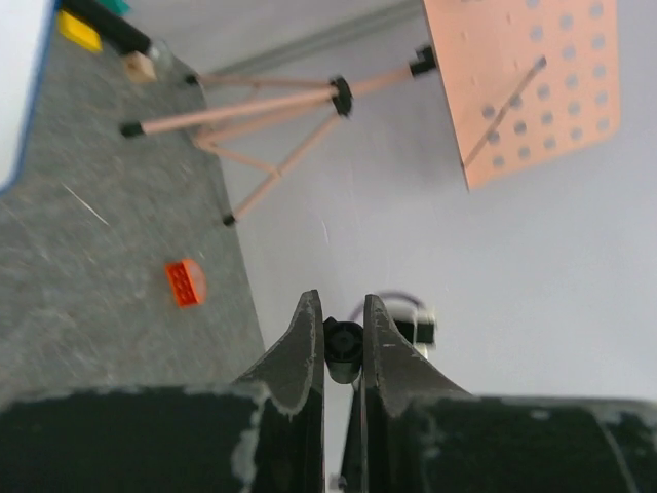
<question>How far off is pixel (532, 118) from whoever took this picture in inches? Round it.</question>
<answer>26 in.</answer>
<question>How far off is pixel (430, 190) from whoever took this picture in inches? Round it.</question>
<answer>33 in.</answer>
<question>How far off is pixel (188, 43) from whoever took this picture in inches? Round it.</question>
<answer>32 in.</answer>
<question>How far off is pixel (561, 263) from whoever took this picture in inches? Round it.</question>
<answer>31 in.</answer>
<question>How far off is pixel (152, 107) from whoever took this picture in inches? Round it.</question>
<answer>28 in.</answer>
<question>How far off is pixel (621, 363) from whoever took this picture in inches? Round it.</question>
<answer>30 in.</answer>
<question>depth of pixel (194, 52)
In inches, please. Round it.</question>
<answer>33 in.</answer>
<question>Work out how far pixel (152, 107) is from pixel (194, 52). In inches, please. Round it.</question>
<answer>8 in.</answer>
